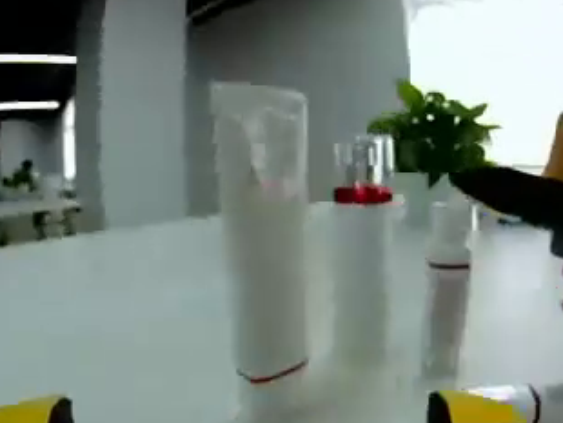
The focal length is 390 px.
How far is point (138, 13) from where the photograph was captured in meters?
2.574

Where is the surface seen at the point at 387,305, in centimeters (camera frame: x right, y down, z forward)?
(8.2, 7.1, 28.0)

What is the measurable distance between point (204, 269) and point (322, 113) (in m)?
2.451

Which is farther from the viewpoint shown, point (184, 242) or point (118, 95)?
point (118, 95)

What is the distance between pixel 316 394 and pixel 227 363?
7.7 cm

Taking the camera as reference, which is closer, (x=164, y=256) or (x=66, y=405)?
(x=66, y=405)

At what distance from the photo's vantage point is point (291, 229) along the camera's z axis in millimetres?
199

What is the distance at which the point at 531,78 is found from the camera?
1869mm

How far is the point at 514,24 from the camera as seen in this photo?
6.126 ft

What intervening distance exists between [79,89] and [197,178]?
149.4cm

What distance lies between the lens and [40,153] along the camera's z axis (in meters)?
4.070

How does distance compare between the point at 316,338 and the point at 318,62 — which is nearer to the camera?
the point at 316,338

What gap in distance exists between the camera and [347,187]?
0.271 m

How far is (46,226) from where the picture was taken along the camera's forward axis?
288.3 cm

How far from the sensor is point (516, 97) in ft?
6.411

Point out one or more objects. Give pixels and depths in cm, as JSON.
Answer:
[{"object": "standing tube", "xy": [262, 247], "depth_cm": 19.1}]

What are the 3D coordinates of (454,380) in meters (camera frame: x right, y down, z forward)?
(0.123, 0.114, 0.230)

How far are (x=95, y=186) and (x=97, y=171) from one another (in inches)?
4.46
